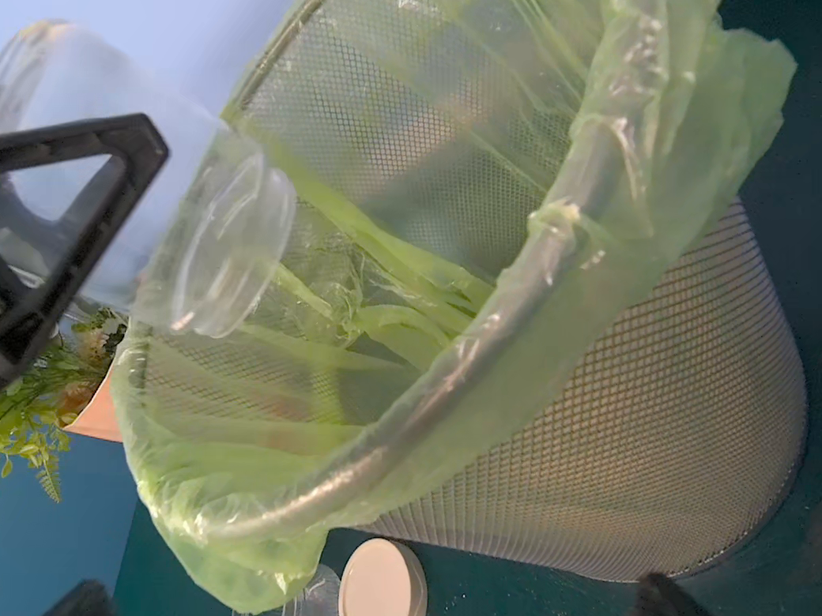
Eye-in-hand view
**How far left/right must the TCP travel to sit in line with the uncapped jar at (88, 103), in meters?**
To be in line with the uncapped jar at (88, 103), the fingertips should slide 0.088 m left.

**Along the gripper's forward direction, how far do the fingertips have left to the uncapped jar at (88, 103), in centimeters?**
Measured along the approach axis, the fingertips are short of the uncapped jar at (88, 103) by 11.9 cm.

